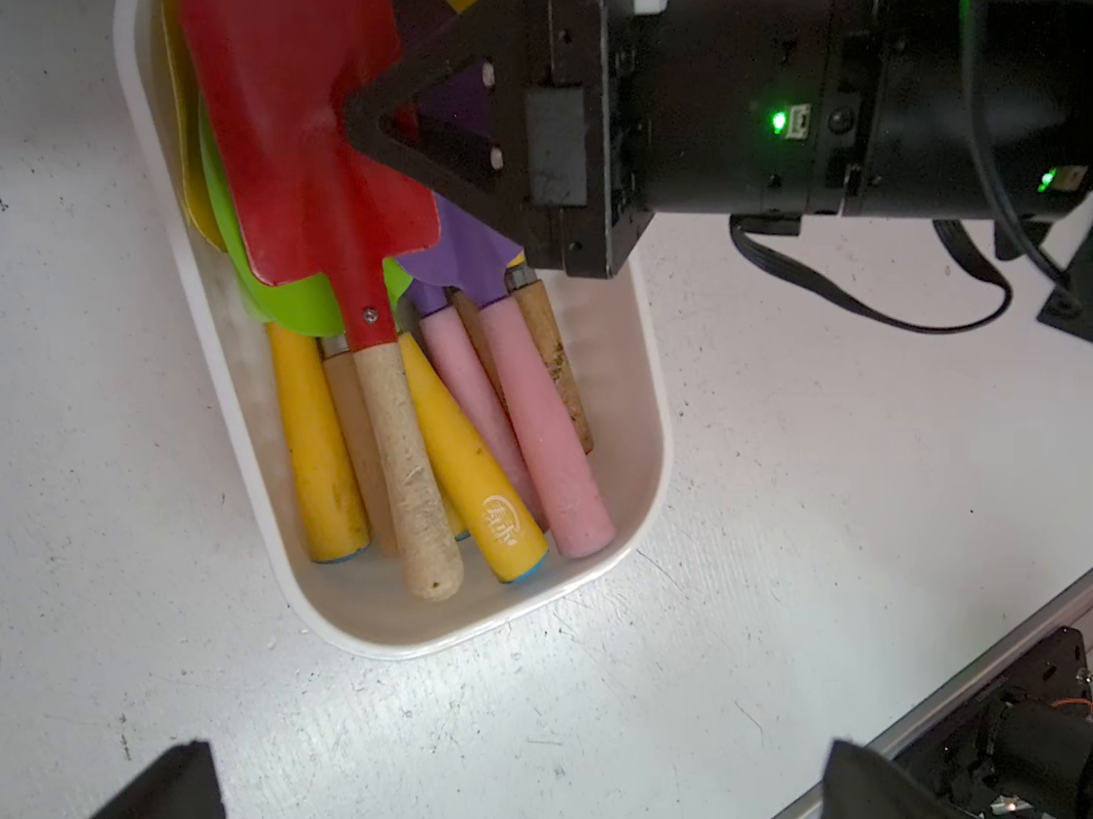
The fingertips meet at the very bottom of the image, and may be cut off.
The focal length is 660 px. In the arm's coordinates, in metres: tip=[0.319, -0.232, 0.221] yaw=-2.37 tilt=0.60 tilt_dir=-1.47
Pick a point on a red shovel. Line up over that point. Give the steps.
Red shovel: pixel (293, 38)
Where the gripper would land: (339, 544)
Gap right in the picture ≈ -0.020 m
Gap up in the picture ≈ 0.164 m
Picture right, in the arm's axes = (cos(yaw), sin(yaw)) = (cos(-2.37), sin(-2.37)) = (-0.717, -0.697)
Picture up, in the arm's axes = (-sin(yaw), cos(yaw)) = (0.697, -0.717)
Move = gap right × picture right + gap up × picture up = -0.020 × (-0.717, -0.697) + 0.164 × (0.697, -0.717) = (0.129, -0.104) m
Goal = tip + move = (0.319, -0.232) + (0.129, -0.104) = (0.448, -0.336) m
Length of the move = √(0.129² + (-0.104)²) = 0.166 m
Already lined up (within 0.02 m)? 0.166 ≥ 0.02, so no
